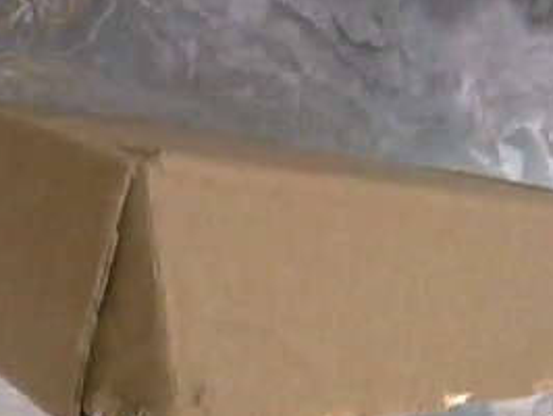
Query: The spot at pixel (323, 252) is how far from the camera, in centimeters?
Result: The depth is 16.4 cm.
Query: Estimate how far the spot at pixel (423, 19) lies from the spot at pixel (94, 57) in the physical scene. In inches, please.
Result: About 8.1 in, straight-line.
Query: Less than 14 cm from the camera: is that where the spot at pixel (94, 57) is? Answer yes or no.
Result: no
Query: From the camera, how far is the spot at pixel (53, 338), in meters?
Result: 0.147 m.
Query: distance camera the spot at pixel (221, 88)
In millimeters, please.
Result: Looks like 356 mm.
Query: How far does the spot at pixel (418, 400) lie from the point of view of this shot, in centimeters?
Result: Roughly 17.9 cm.
